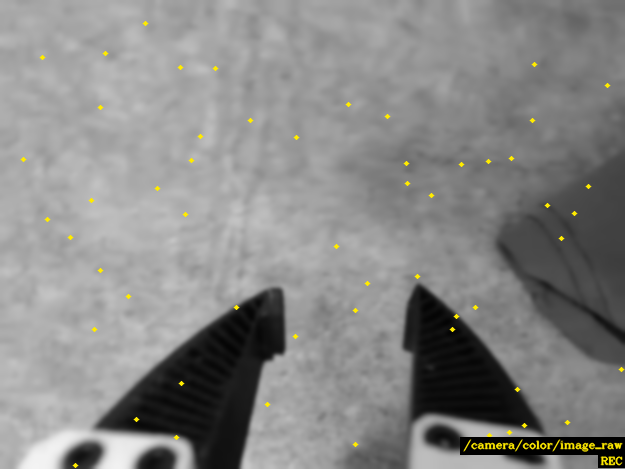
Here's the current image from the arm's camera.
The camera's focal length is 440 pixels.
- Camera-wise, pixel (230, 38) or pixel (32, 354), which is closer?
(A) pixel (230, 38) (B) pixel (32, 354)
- (A) pixel (230, 38)
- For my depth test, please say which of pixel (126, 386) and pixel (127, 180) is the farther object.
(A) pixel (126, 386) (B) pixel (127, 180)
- (A) pixel (126, 386)
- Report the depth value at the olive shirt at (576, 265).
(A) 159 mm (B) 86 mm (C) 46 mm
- (A) 159 mm
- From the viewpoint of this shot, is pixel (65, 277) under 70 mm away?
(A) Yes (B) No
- (B) No
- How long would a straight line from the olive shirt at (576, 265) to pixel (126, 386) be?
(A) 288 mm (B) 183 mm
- (B) 183 mm
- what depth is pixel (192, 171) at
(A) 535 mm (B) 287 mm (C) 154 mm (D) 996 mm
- (C) 154 mm
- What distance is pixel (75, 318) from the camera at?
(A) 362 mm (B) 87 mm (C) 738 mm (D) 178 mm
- (D) 178 mm
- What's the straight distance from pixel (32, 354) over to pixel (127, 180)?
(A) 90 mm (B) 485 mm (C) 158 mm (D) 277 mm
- (A) 90 mm
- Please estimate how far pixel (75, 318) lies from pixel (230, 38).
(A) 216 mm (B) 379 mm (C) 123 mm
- (C) 123 mm
